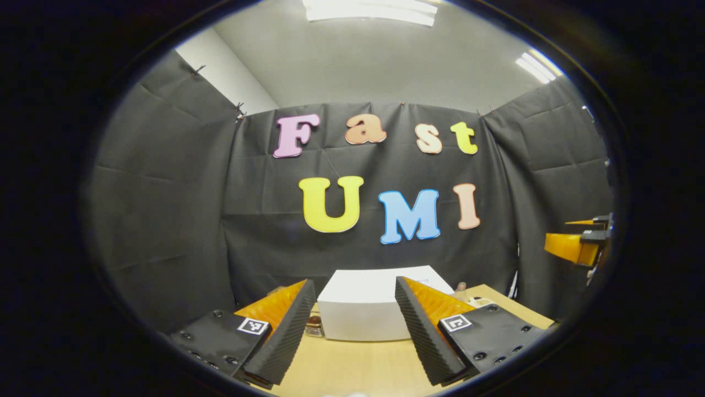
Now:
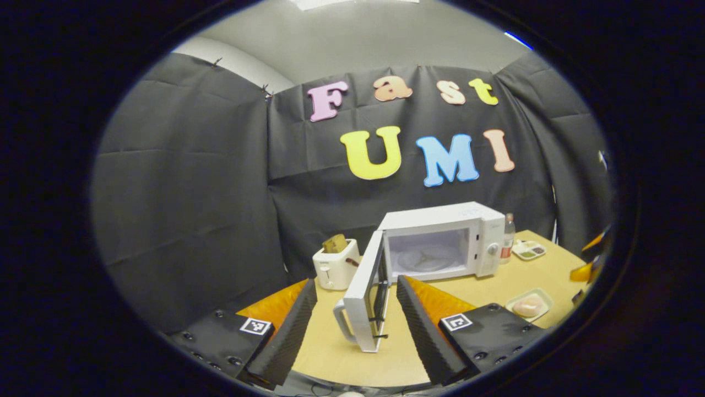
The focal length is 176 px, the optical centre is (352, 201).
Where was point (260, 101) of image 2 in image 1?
[229, 122]
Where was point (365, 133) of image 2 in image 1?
[326, 181]
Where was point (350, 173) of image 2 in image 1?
[304, 223]
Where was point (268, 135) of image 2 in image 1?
[230, 164]
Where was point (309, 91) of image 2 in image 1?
[279, 121]
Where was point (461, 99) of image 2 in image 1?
[438, 147]
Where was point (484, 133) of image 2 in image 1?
[454, 188]
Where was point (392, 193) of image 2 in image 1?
[346, 247]
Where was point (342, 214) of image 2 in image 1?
[290, 262]
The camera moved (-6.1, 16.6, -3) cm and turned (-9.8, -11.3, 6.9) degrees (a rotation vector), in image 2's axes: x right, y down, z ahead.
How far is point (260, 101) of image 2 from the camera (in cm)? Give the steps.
Match in image 1: (229, 122)
Lens distortion: too large to triangulate
Depth by eye ≈ 100.4 cm
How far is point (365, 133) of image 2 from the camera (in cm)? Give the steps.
Match in image 1: (326, 181)
Lens distortion: too large to triangulate
Depth by eye ≈ 100.1 cm
